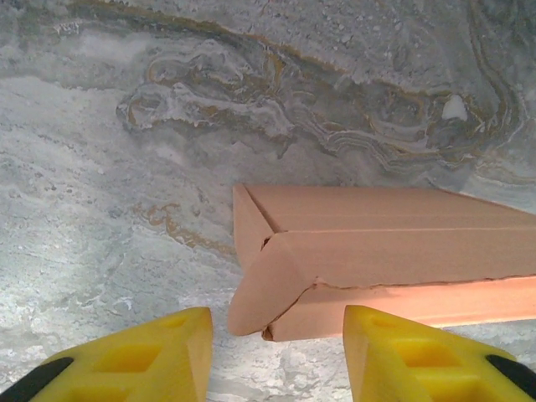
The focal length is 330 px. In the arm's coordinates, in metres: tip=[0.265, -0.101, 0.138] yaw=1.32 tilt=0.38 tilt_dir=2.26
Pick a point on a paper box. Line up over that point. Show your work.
Paper box: pixel (385, 239)
Going straight down, the gripper lands at: (261, 291)
Offset right in the image ≈ 0.051 m
Offset up in the image ≈ 0.014 m
Image right, in the arm's axes = (cos(yaw), sin(yaw)) = (cos(1.32), sin(1.32)) = (0.248, 0.969)
Image up, in the arm's axes = (-sin(yaw), cos(yaw)) = (-0.969, 0.248)
Move = offset right × image right + offset up × image up = 0.051 × (0.248, 0.969) + 0.014 × (-0.969, 0.248) = (-0.001, 0.053) m
New position = tip + move = (0.265, -0.101) + (-0.001, 0.053) = (0.264, -0.048) m
Length of the move = √((-0.001)² + 0.053²) = 0.053 m
Lined up before the move (within 0.02 m)? 0.053 ≥ 0.02, so no
